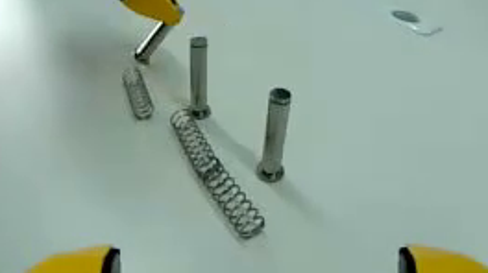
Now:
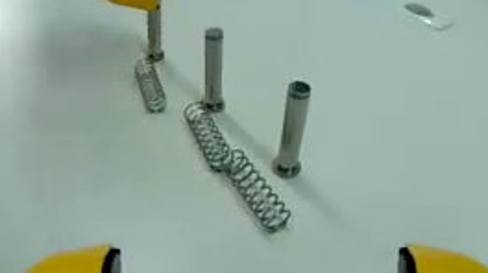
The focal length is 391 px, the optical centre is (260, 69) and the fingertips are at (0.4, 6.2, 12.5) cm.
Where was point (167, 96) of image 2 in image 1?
[154, 104]
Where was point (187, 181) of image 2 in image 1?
[174, 186]
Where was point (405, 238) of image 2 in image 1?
[403, 240]
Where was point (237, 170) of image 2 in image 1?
[213, 177]
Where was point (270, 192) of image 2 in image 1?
[244, 199]
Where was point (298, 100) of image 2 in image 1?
[279, 106]
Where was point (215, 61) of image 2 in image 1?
[200, 69]
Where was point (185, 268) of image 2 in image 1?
[172, 270]
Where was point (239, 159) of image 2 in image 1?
[214, 166]
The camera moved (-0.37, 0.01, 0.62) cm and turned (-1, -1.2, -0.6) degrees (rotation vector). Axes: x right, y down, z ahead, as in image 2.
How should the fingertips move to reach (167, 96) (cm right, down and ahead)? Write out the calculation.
Match in image 1: (154, 104)
Lens distortion: small
Corrected for the turn = (154, 104) rotated by (1, 1.2, 0.6) degrees = (163, 96)
Parallax in x = 163 - 167 = -4 px, too small to triangulate
Estimated depth ≈ 27.4 cm
Right of the camera = (x - centre x) × depth / focal length = (167 - 260) × 27.4 / 391 = -6.5 cm
Down from the camera = (y - centre y) × depth / focal length = (96 - 69) × 27.4 / 391 = 1.9 cm
Offset = (right, down, depth) - fingertips = (-6.5, 1.9, 27.4) - (0.4, 6.2, 12.5) = (-6.9, -4.3, 14.9) cm
Between the fingers? no
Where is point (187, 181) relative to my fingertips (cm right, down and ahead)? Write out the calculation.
Match in image 1: (174, 186)
Lens distortion: small
Corrected for the turn = (174, 186) rotated by (1, 1.2, 0.6) degrees = (182, 177)
Parallax in x = 182 - 187 = -5 px, too small to triangulate
Estimated depth ≈ 20.7 cm
Right of the camera ≈ -4.0 cm
Down from the camera ≈ 6.2 cm
Offset = (right, down, depth) - fingertips = (-4.0, 6.2, 20.7) - (0.4, 6.2, 12.5) = (-4.4, 0.0, 8.2) cm
Between the fingers? no
